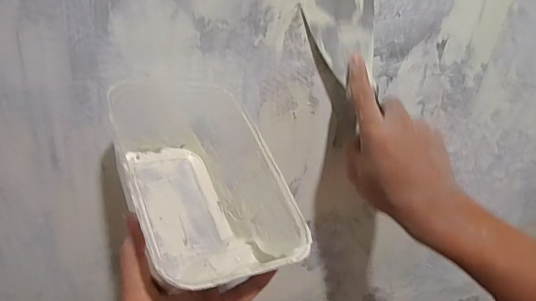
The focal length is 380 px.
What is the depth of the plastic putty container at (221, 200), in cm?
31.1
